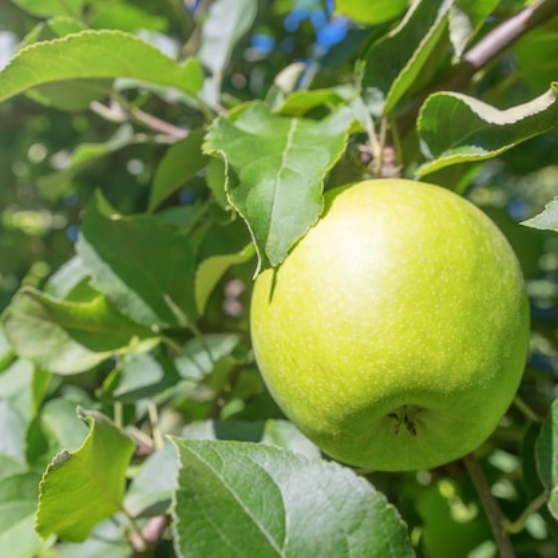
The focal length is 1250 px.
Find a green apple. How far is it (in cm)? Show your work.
Location: (395, 327)
Edge pixels: (374, 469), (416, 182)
Size in pixels = sqrt((416 - 374)^2 + (469 - 182)^2) = 290 px
Real size: about 7.4 cm
Depth = focal length * real size / size in pixels = 1250 * 7.4 / 290 = 31.9 cm
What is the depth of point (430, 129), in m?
0.354
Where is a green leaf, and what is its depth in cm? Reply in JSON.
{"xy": [90, 64], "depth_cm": 38.1}
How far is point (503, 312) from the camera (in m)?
0.320
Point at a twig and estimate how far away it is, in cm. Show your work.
Location: (138, 117)
Edge pixels: (90, 105), (186, 134)
Size in pixels = sqrt((186 - 90)^2 + (134 - 105)^2) = 100 px
Real size: about 3.7 cm
Depth = focal length * real size / size in pixels = 1250 * 3.7 / 100 = 46.2 cm
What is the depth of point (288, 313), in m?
0.325
